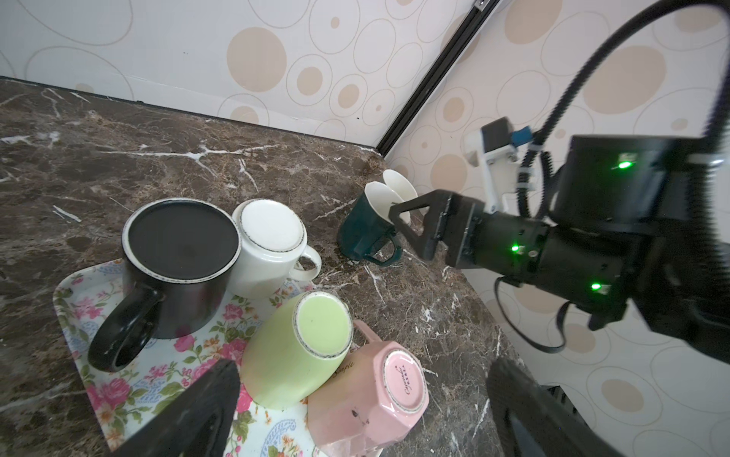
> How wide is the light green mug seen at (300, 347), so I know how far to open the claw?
About 2.8 inches
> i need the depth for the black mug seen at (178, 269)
About 7.4 inches
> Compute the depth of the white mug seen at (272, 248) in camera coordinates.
About 10.2 inches
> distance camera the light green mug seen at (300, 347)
About 7.8 inches
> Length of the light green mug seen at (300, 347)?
About 4.8 inches
